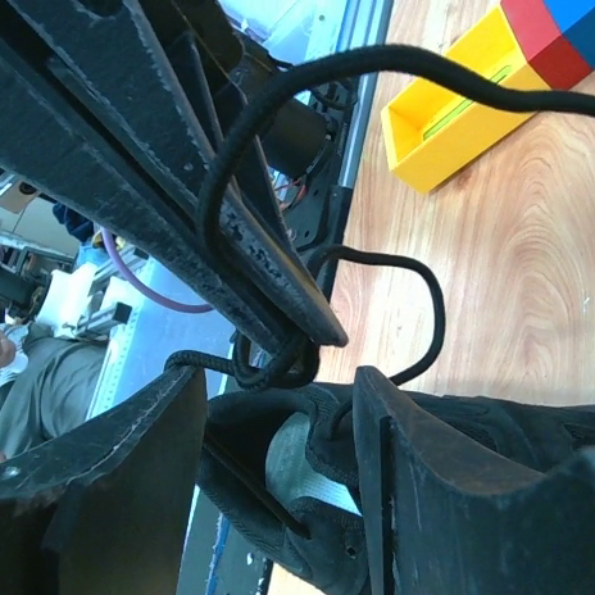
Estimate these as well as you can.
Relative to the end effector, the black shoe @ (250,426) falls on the left.
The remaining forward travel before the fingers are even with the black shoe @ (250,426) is 3.7 centimeters.
